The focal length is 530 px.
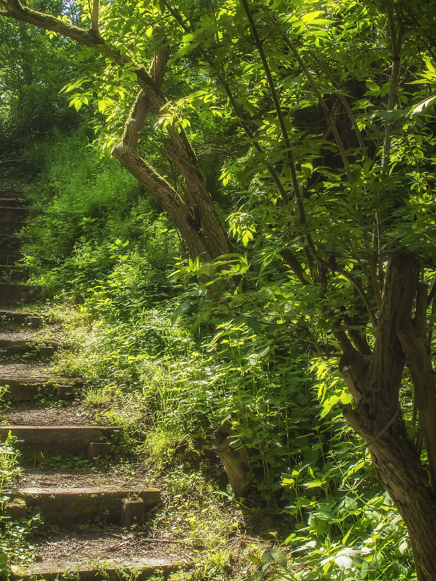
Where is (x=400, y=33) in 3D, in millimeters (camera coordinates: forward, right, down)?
(1824, 625, -885)

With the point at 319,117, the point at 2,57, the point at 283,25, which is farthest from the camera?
the point at 2,57

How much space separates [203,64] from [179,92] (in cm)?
695

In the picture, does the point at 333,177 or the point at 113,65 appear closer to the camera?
the point at 333,177

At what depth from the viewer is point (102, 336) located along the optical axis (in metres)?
6.07

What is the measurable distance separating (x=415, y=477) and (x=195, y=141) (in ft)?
21.5

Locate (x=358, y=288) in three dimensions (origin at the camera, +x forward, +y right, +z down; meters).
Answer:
(1.92, 0.50, -0.01)

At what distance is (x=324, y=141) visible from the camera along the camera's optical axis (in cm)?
176

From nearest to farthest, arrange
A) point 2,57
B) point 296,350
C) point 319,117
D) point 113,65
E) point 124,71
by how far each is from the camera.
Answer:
point 296,350 → point 124,71 → point 113,65 → point 319,117 → point 2,57

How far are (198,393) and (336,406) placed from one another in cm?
179

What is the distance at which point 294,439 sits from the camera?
4.18 m

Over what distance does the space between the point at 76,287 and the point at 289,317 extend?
6241mm

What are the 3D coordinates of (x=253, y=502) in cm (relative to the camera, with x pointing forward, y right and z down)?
(404, 26, 160)

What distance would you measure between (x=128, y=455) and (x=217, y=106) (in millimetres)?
3053

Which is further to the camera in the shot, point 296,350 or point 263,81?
point 263,81

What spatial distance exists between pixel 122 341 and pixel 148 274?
1.62 m

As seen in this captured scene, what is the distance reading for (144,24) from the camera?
7.90 feet

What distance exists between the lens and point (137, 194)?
9.61m

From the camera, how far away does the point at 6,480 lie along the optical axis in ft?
12.1

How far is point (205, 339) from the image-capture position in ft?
17.9

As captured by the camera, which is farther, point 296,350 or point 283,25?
point 296,350

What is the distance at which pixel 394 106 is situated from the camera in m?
1.89

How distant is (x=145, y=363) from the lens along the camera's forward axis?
5.46 metres
